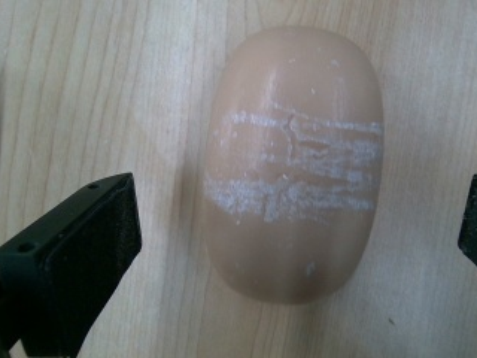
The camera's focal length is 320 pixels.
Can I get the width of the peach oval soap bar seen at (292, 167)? 2.1in.
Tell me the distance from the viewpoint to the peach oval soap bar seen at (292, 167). 3.7in.
